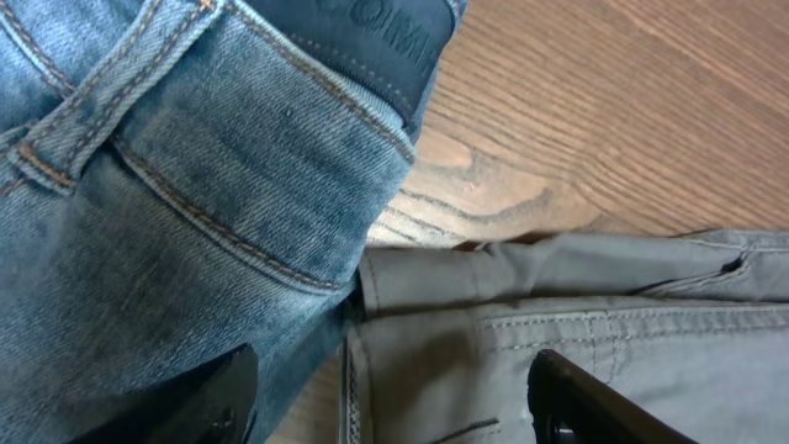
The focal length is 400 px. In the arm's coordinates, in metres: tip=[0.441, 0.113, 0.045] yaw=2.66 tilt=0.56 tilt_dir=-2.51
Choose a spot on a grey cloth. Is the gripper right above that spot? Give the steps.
Grey cloth: at (661, 310)
Going straight down, the gripper lands at: (360, 328)
Gap right in the picture ~ 0.136 m
Gap up in the picture ~ 0.000 m
Picture right, in the arm's axes = (cos(yaw), sin(yaw)) = (cos(2.66), sin(2.66)) = (-0.886, 0.463)
Picture up, in the arm's axes = (-sin(yaw), cos(yaw)) = (-0.463, -0.886)
Move = gap right * picture right + gap up * picture up = 0.136 * (-0.886, 0.463) + 0.000 * (-0.463, -0.886) = (-0.120, 0.063) m
Target = tip + move = (0.441, 0.113) + (-0.120, 0.063) = (0.321, 0.176) m
Length of the move = sqrt((-0.120)**2 + 0.063**2) = 0.136 m
Lined up (within 0.02 m)? 0.136 >= 0.02, so no
